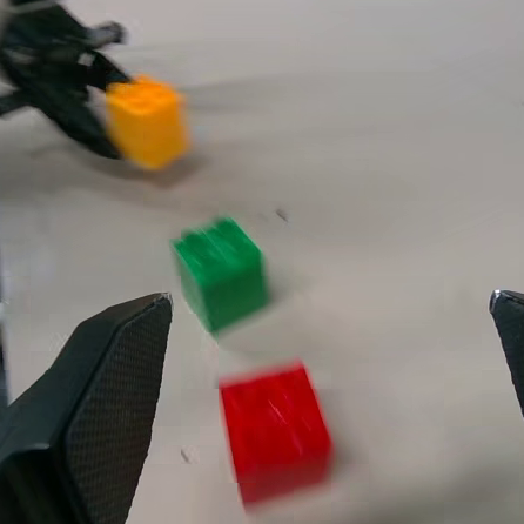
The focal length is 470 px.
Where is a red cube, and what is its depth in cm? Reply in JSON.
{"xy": [273, 427], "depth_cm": 14.8}
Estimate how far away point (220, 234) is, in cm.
21.0
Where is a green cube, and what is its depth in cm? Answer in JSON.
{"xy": [220, 268], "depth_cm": 19.8}
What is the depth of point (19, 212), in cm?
28.0
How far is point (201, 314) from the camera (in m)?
0.212
